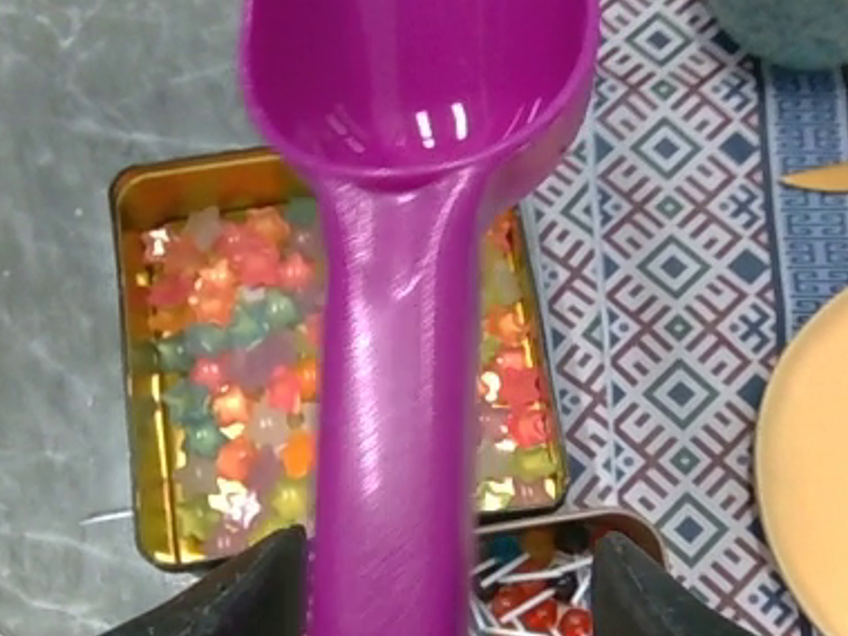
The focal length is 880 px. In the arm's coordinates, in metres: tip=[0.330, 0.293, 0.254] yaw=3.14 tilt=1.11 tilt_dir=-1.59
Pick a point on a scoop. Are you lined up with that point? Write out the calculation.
Scoop: pixel (421, 43)
Where the gripper would land if lowered straight down: (444, 552)
Offset right in the image ≈ -0.004 m
Offset up in the image ≈ 0.090 m
Image right, in the arm's axes = (cos(yaw), sin(yaw)) = (cos(3.14), sin(3.14)) = (-1.000, 0.002)
Image up, in the arm's axes = (-sin(yaw), cos(yaw)) = (-0.002, -1.000)
Move = offset right · image right + offset up · image up = -0.004 · (-1.000, 0.002) + 0.090 · (-0.002, -1.000) = (0.004, -0.090) m
New position = tip + move = (0.330, 0.293) + (0.004, -0.090) = (0.334, 0.203) m
Distance to move = √(0.004² + (-0.090)²) = 0.090 m
Lined up (within 0.02 m)? 0.090 ≥ 0.02, so no
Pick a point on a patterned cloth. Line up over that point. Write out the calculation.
Patterned cloth: pixel (685, 263)
Where the gripper would land if lowered straight down: (444, 552)
Offset right in the image ≈ 0.109 m
Offset up in the image ≈ 0.163 m
Image right, in the arm's axes = (cos(yaw), sin(yaw)) = (cos(3.14), sin(3.14)) = (-1.000, 0.002)
Image up, in the arm's axes = (-sin(yaw), cos(yaw)) = (-0.002, -1.000)
Move = offset right · image right + offset up · image up = 0.109 · (-1.000, 0.002) + 0.163 · (-0.002, -1.000) = (-0.109, -0.163) m
New position = tip + move = (0.330, 0.293) + (-0.109, -0.163) = (0.221, 0.130) m
Distance to move = √((-0.109)² + (-0.163)²) = 0.196 m
Lined up to begin with (within 0.02 m)? 0.196 ≥ 0.02, so no
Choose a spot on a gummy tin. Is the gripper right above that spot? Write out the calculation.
Gummy tin: pixel (218, 234)
Where the gripper would land if lowered straight down: (444, 552)
Offset right in the image ≈ -0.110 m
Offset up in the image ≈ 0.173 m
Image right, in the arm's axes = (cos(yaw), sin(yaw)) = (cos(3.14), sin(3.14)) = (-1.000, 0.002)
Image up, in the arm's axes = (-sin(yaw), cos(yaw)) = (-0.002, -1.000)
Move = offset right · image right + offset up · image up = -0.110 · (-1.000, 0.002) + 0.173 · (-0.002, -1.000) = (0.110, -0.173) m
New position = tip + move = (0.330, 0.293) + (0.110, -0.173) = (0.440, 0.120) m
Distance to move = √(0.110² + (-0.173)²) = 0.205 m
Lined up (within 0.02 m)? 0.205 ≥ 0.02, so no
